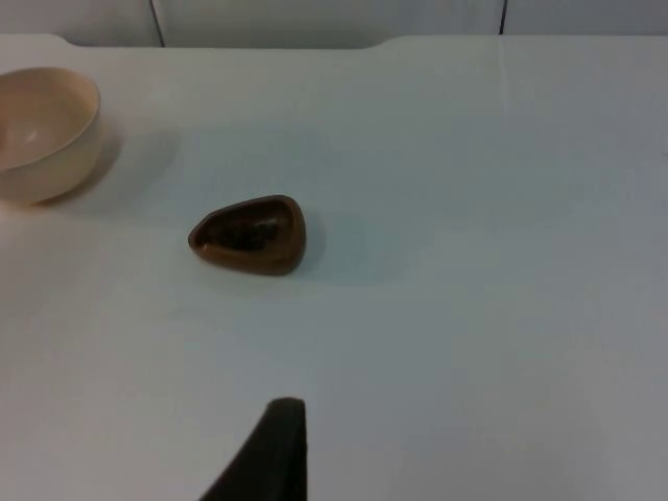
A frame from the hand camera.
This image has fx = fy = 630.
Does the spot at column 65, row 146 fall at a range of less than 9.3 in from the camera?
no

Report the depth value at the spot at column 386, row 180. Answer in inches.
about 22.8 in

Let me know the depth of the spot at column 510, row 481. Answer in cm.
about 39.2 cm

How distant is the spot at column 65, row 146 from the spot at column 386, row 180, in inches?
about 10.7 in

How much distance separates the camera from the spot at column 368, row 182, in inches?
about 22.8 in

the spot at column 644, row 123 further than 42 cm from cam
yes

